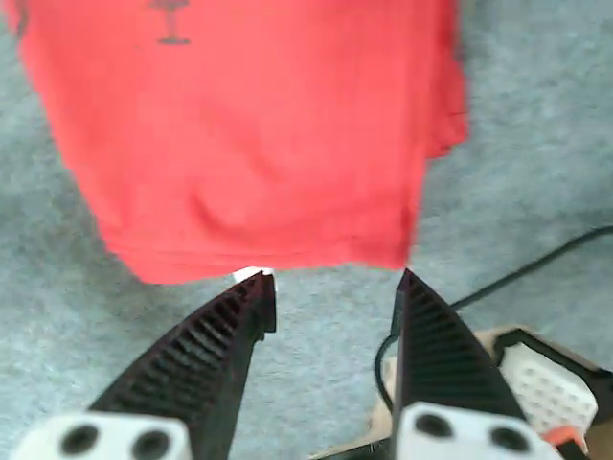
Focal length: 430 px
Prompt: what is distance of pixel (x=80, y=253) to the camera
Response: 9 in.

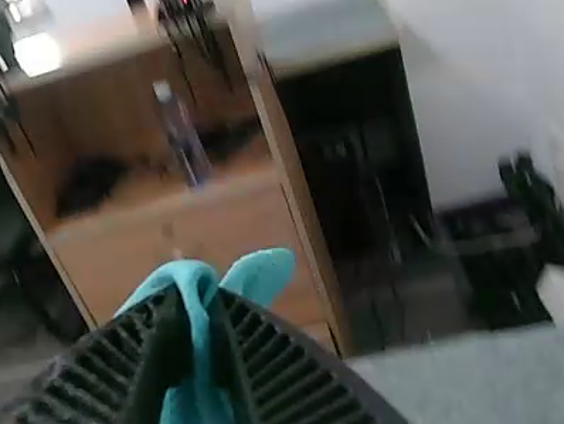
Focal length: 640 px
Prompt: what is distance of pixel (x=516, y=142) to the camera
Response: 57 in.

